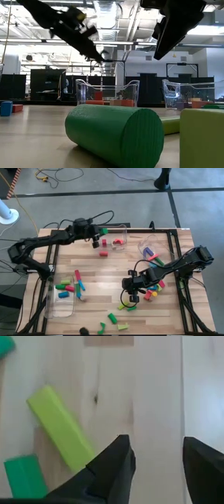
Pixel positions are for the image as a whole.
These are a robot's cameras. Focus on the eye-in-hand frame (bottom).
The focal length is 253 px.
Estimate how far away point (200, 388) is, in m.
0.219
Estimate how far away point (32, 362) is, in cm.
23.3
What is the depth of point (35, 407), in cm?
21.2
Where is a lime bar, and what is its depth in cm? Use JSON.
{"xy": [60, 427], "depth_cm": 20.8}
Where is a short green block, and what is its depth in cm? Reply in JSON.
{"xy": [26, 477], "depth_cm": 19.1}
